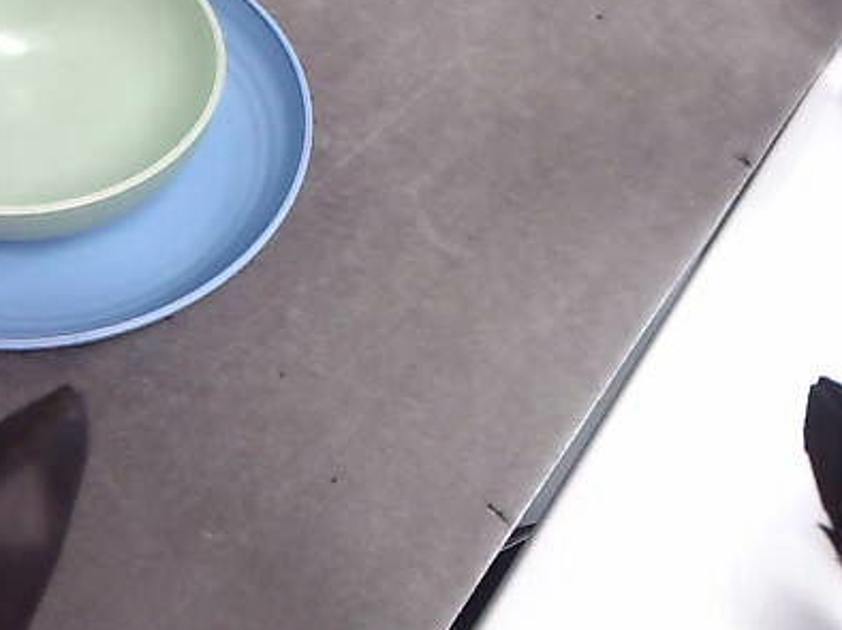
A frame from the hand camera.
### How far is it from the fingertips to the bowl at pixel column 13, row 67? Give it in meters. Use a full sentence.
The bowl at pixel column 13, row 67 lies roughly 0.35 m from the fingertips.

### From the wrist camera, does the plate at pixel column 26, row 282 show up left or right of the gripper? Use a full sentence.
To grasp the plate at pixel column 26, row 282, the jaws have to slide left.

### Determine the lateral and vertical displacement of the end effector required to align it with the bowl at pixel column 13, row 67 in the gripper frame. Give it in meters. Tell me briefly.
Move 0.19 m left and 0.03 m down.

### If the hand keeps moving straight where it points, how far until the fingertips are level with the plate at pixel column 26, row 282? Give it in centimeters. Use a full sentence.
The forward distance from the fingertips along the gripper's pointing direction to the plate at pixel column 26, row 282 is 22 cm.

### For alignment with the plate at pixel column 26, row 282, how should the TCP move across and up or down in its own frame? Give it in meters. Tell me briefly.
The gripper should go 0.16 m left and 0.09 m down.

